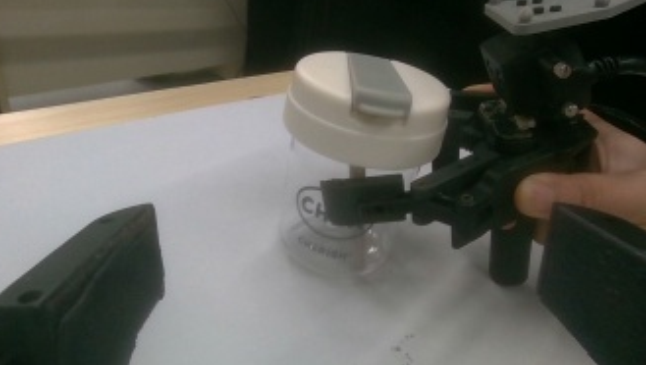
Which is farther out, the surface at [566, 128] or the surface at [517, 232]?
surface at [517, 232]
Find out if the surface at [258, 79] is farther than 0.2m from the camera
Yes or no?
Yes
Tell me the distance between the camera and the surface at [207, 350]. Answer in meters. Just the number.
0.198
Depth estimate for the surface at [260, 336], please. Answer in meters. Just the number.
0.210
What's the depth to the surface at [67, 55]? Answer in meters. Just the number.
1.369
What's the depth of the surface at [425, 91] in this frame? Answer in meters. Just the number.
0.208
